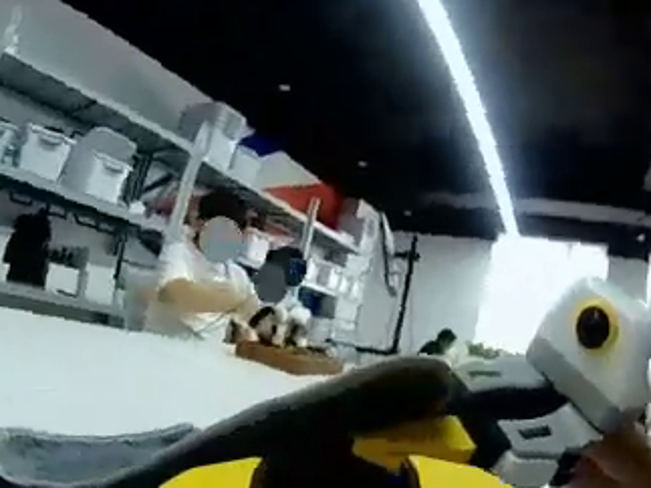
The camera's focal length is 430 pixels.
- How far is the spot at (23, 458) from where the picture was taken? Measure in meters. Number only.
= 0.20
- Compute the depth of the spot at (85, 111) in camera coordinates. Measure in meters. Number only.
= 2.28
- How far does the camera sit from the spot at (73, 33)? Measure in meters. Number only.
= 2.39
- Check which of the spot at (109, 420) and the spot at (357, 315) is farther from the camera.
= spot at (357, 315)
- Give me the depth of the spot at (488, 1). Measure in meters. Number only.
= 2.19
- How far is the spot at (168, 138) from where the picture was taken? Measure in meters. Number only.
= 2.56
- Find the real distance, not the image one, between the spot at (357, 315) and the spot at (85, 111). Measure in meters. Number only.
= 4.09
